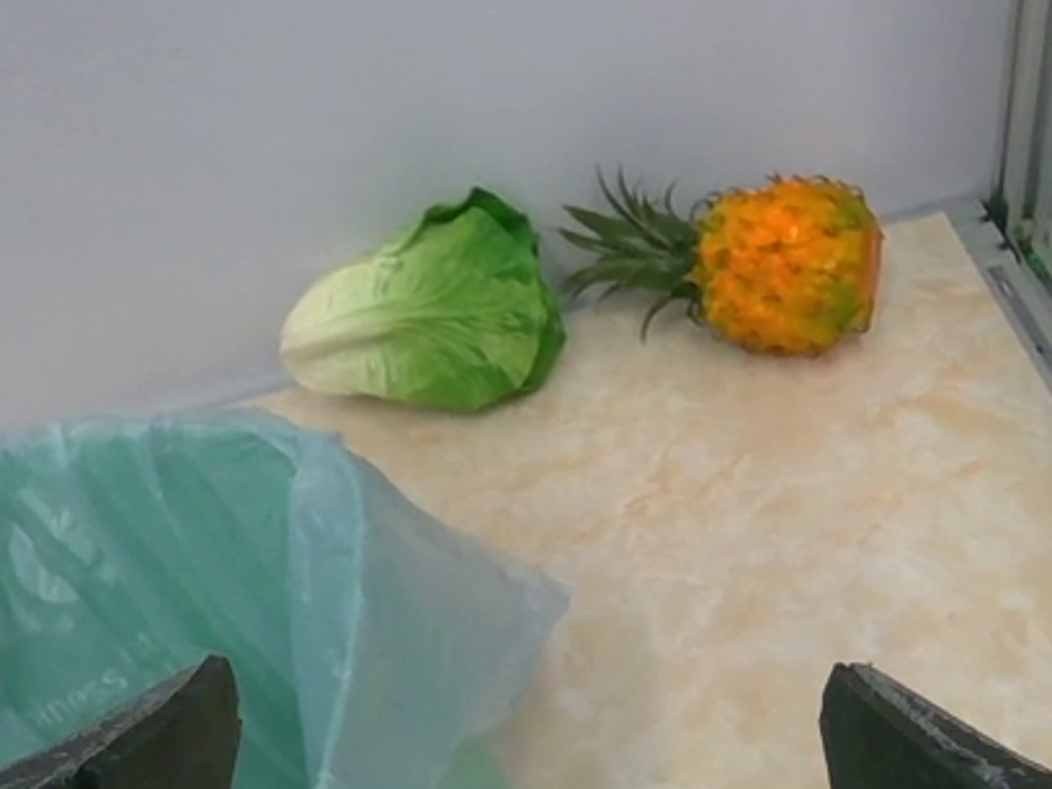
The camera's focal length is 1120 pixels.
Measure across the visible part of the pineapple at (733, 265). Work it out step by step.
Physical span ~ 17.8 cm
Edge pixels: (588, 264), (877, 267)
Span in the image = sqrt((877 - 588)**2 + (267 - 264)**2) = 289 px
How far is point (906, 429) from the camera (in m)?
0.63
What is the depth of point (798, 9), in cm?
63.8
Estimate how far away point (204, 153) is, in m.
0.65
